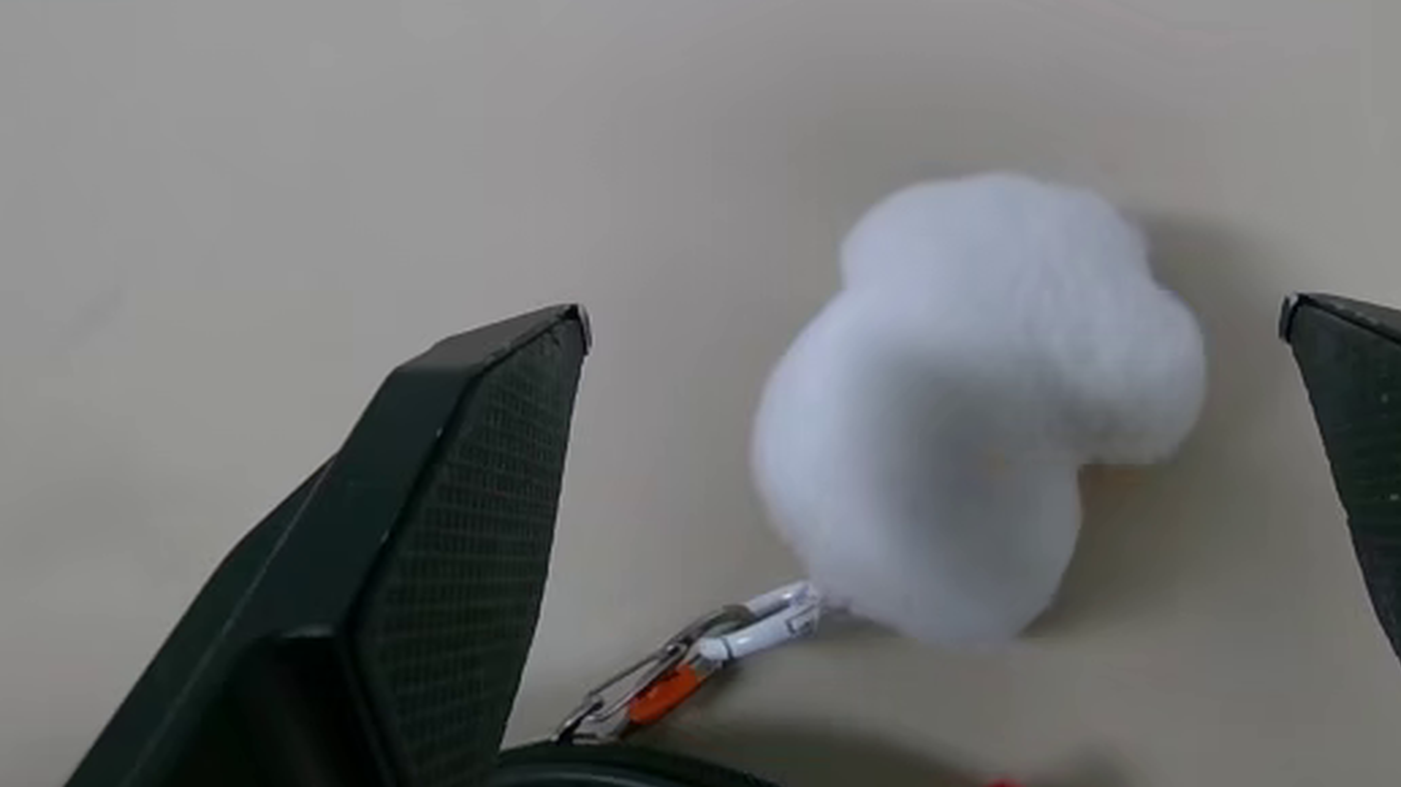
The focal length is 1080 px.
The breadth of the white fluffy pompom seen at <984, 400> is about 4.4 cm.
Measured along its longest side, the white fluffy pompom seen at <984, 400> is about 6.8 cm.
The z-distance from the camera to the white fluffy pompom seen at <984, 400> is 14.4 cm.
